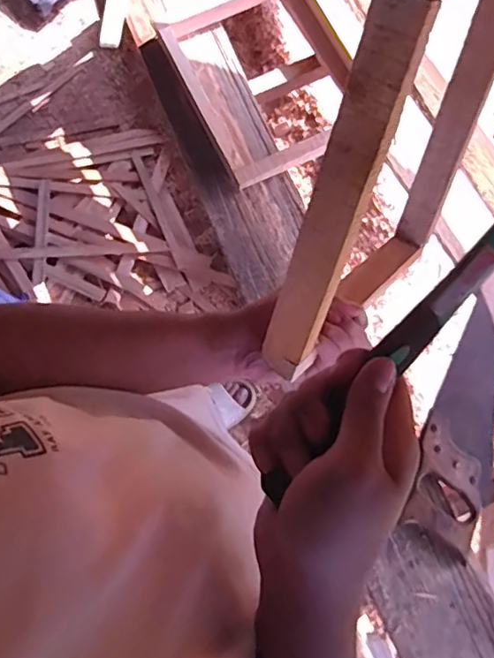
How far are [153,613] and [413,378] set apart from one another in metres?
1.171

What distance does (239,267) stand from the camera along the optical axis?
0.876 meters

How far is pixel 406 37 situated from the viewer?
30.9 cm

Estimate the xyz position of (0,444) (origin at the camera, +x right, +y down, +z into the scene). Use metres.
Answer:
(-0.109, 0.050, 0.259)

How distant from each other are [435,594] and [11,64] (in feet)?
5.675

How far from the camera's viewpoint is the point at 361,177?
14.65 inches

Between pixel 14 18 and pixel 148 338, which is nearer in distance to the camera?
pixel 148 338

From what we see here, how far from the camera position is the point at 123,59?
1570mm

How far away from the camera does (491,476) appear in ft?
2.696

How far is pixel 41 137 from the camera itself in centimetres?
161.5

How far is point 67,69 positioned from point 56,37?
0.519 ft

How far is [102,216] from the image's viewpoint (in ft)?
5.059

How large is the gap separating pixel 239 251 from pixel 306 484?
615 millimetres

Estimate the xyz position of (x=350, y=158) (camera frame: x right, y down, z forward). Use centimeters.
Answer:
(7.0, -11.6, 37.0)

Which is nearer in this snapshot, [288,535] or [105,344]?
[288,535]

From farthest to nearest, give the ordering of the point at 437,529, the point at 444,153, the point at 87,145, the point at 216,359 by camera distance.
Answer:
the point at 87,145
the point at 437,529
the point at 444,153
the point at 216,359

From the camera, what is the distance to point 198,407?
0.643 m

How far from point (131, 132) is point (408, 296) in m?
0.899

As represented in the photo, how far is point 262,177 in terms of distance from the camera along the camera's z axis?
87.0 cm

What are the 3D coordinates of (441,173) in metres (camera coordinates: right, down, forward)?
(0.216, -0.173, 0.602)

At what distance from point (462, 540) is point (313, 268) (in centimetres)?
55.5

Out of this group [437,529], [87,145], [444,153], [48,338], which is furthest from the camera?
[87,145]

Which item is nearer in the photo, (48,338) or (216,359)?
(48,338)
